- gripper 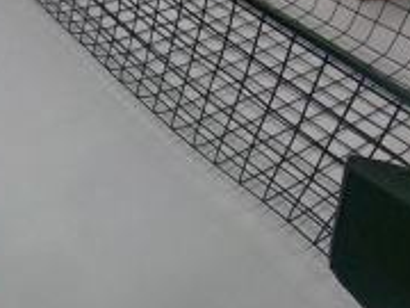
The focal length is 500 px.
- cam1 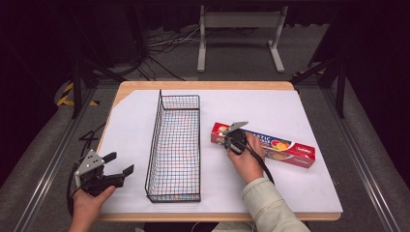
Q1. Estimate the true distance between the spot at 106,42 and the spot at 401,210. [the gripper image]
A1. Around 0.223 meters

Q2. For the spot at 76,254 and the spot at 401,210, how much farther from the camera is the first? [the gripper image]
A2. Around 0.088 meters

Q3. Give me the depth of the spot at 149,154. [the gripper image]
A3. Around 0.222 meters

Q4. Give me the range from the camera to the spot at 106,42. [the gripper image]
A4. Around 0.280 meters

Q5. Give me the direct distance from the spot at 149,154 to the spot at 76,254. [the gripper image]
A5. Around 0.063 meters

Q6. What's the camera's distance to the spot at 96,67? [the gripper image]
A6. Around 0.265 meters

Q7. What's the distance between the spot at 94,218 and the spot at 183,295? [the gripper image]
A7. Around 0.047 meters

